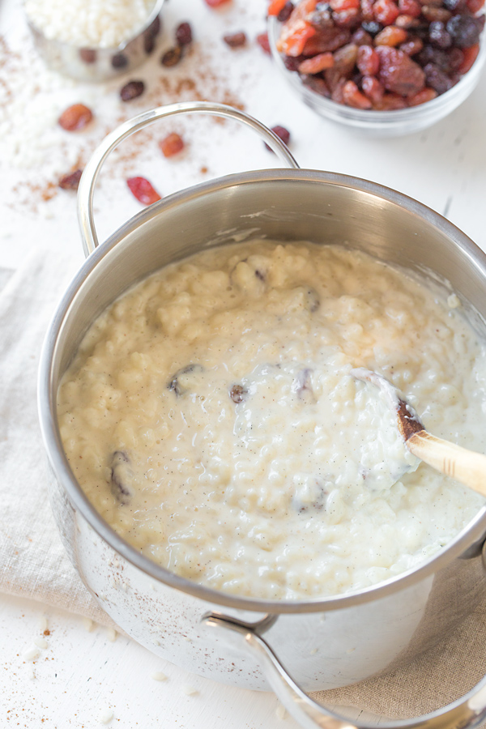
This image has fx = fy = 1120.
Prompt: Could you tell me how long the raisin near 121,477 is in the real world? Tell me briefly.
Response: The true length of the raisin near 121,477, not its pixel size, is 18 mm.

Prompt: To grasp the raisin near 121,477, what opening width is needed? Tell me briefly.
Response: The breadth of the raisin near 121,477 is about 7 mm.

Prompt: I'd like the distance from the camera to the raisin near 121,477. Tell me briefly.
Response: The raisin near 121,477 lies at roughly 371 mm from the camera.

